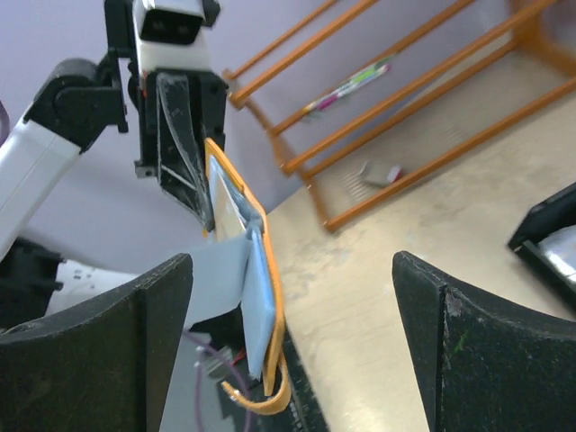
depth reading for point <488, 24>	646 mm
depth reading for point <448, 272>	520 mm
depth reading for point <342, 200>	715 mm
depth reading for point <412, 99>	745 mm
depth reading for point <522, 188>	527 mm
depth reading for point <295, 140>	694 mm
